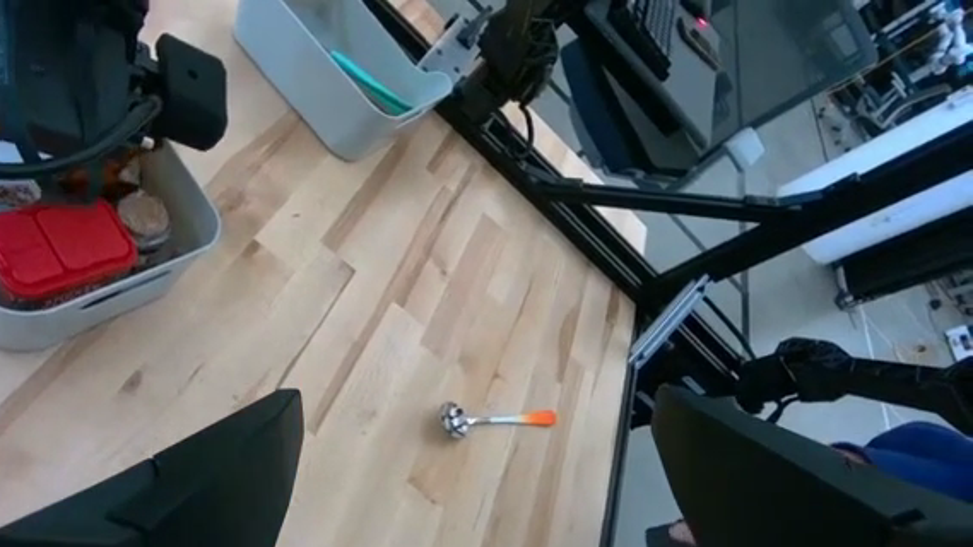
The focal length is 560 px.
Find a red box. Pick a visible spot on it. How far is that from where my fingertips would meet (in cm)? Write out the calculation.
Where the fingertips would meet: at (482, 409), depth ≈ 11.0 cm
Red box: at (41, 253), depth ≈ 28.5 cm
Ahead = object depth - fingertip depth = 28.5 - 11.0 = 17.5 cm
Right of the fingertips ≈ -21.2 cm
Down from the fingertips ≈ -5.0 cm
Total distance = √(ahead² + right² + down²) = √(17.5² + (-21.2)² + (-5.0)²) = 27.9 cm
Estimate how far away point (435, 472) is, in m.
0.481
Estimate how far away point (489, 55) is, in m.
0.629
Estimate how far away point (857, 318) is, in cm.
415.0
